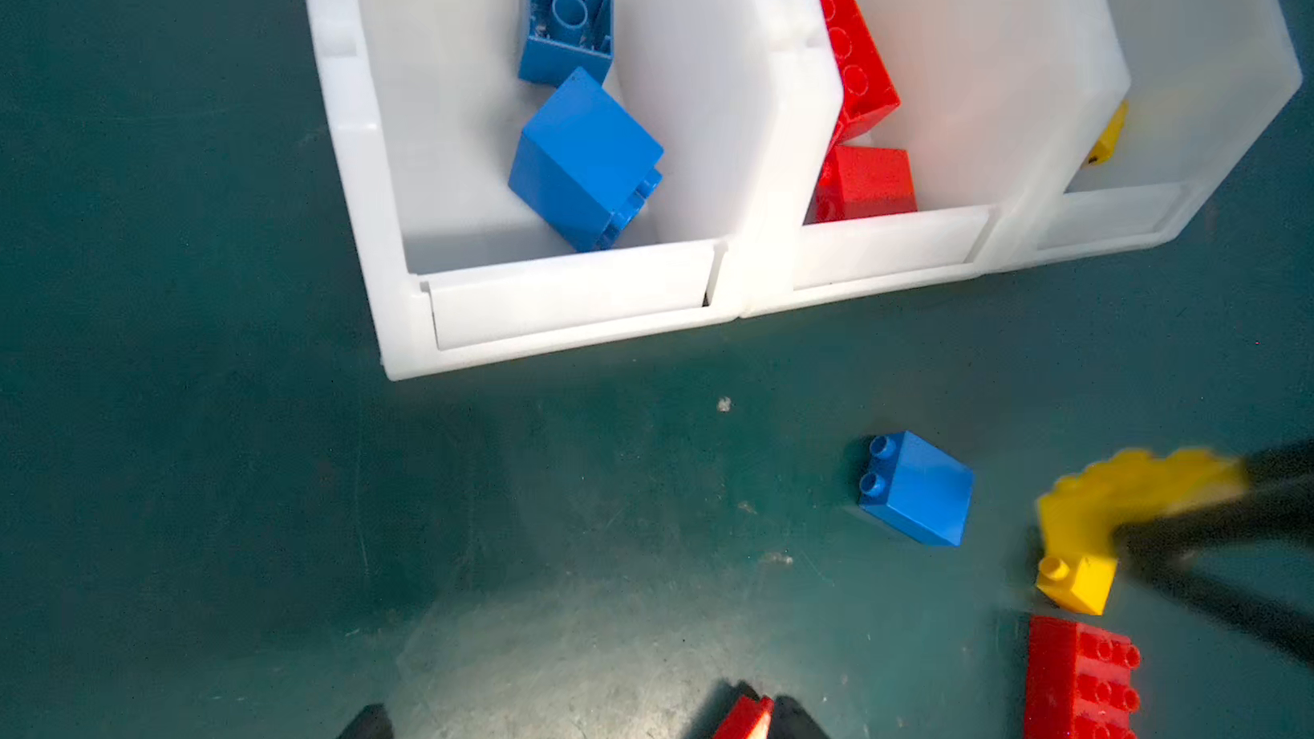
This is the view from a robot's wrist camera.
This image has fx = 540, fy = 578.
The true width of the blue lego @ (585, 176) is 44 mm.
The blue lego @ (585, 176) is at a depth of 174 mm.
The red lego @ (1077, 737) lies at roughly 219 mm from the camera.
